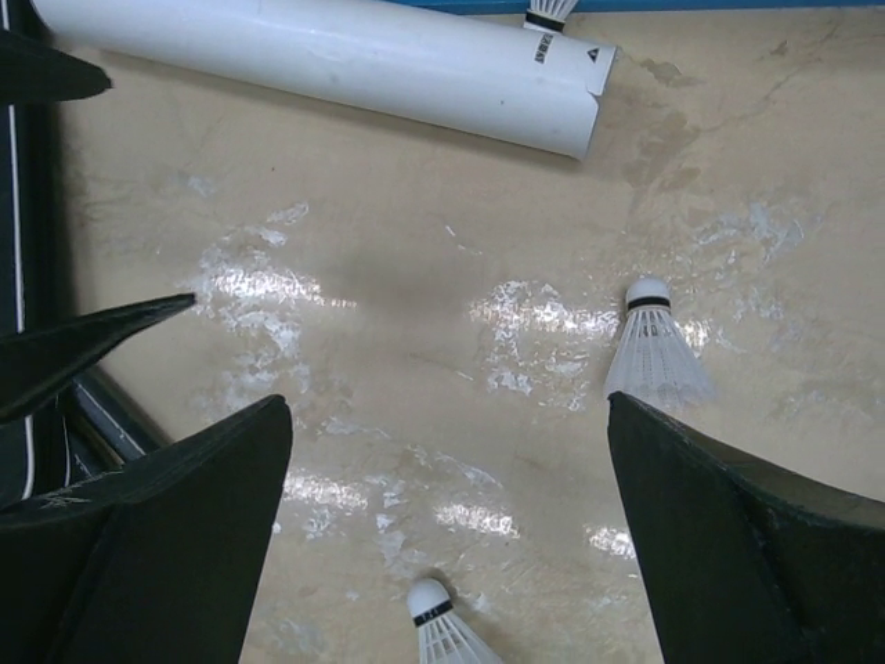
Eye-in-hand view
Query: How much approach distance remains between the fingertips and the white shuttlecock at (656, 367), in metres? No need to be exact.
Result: That'd be 0.10 m.
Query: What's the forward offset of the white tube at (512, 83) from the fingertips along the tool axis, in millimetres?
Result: 230 mm forward.
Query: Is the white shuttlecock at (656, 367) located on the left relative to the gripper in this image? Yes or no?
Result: No
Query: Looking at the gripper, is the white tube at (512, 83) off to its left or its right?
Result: Right.
